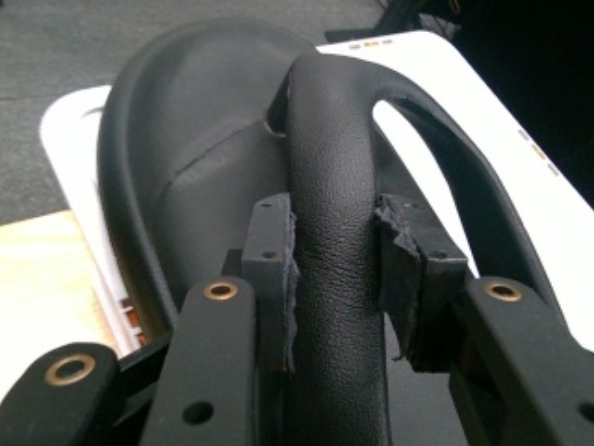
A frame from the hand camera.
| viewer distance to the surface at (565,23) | 39.2 inches |
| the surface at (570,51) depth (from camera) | 39.2 inches |
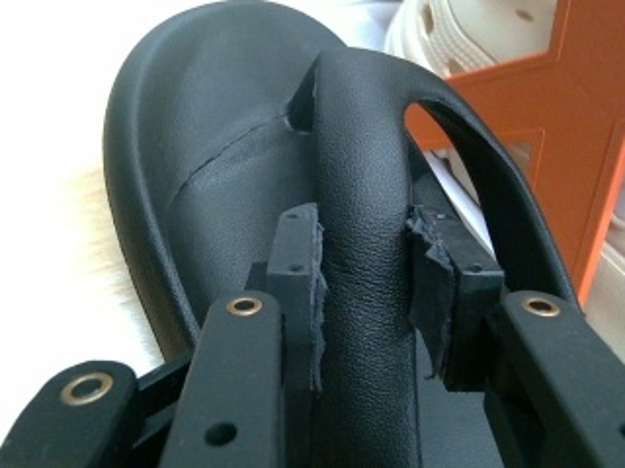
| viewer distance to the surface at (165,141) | 5.5 inches |
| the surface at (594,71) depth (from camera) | 5.3 inches |
